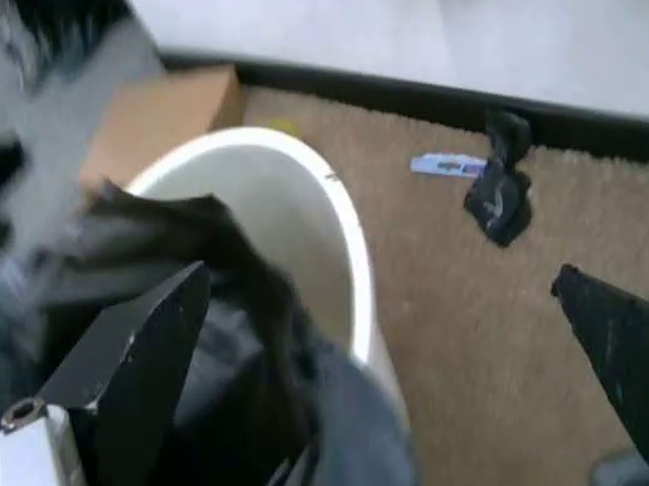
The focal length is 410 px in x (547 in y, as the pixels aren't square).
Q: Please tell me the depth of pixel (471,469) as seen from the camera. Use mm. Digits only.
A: 407
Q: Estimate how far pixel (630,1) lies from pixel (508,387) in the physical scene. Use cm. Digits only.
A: 29.8
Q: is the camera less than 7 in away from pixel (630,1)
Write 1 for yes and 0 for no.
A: 0
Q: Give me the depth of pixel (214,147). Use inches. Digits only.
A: 13.1
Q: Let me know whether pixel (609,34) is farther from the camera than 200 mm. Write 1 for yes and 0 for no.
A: 1
